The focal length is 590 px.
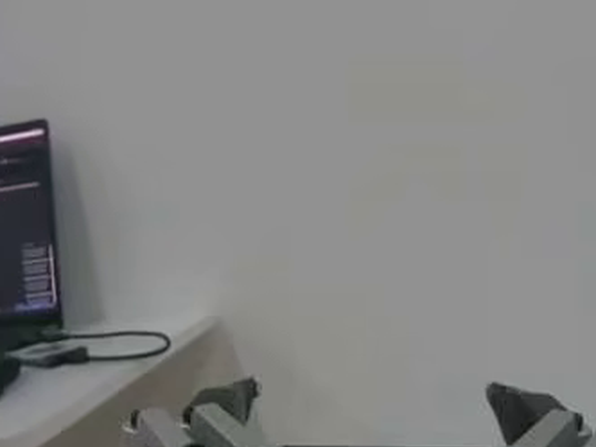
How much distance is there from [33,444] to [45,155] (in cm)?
42.7

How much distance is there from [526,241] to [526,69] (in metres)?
0.18

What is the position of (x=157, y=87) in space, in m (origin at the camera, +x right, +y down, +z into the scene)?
(-0.170, -0.166, 0.747)

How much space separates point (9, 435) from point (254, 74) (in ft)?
1.51

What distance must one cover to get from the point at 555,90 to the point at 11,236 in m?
0.66

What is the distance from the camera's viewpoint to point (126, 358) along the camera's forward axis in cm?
54.9

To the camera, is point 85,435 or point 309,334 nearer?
point 309,334

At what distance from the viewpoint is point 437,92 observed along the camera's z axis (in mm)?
647

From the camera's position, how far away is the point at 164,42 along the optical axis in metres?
0.74

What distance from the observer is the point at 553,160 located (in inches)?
24.16

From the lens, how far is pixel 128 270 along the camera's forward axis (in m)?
0.77

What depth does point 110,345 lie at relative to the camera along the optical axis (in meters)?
0.61

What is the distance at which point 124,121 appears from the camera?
762 mm

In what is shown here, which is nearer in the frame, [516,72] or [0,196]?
[516,72]

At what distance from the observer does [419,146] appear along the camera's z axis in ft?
2.15

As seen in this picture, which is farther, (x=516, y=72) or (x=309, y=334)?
(x=309, y=334)

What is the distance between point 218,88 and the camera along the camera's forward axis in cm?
72.4

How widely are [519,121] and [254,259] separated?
0.34 metres

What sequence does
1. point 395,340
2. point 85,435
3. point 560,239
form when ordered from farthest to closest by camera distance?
point 85,435, point 395,340, point 560,239

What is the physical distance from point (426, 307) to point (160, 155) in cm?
37.2

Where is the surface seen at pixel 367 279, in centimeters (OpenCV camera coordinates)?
(8.1, 6.4, 67.9)

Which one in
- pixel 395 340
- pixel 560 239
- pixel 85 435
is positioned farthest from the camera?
pixel 85 435

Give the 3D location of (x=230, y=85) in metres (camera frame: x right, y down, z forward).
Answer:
(-0.078, -0.164, 0.719)
